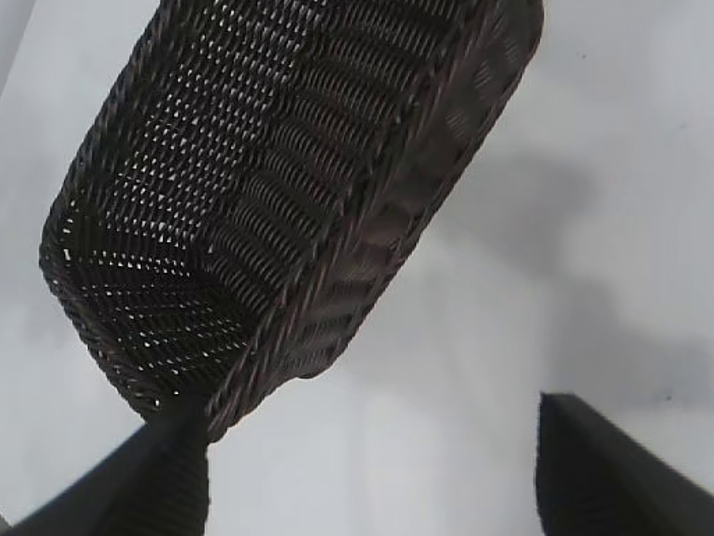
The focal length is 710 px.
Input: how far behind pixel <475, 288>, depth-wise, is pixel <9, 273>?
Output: 25.2cm.
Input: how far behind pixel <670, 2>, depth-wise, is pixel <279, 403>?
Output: 7.3cm.
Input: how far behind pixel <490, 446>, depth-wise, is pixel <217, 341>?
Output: 5.7cm.
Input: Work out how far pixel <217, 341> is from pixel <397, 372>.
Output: 9.8cm.
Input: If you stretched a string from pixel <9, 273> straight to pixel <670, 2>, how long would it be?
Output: 52.9cm.
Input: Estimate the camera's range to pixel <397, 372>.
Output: 36.4cm.
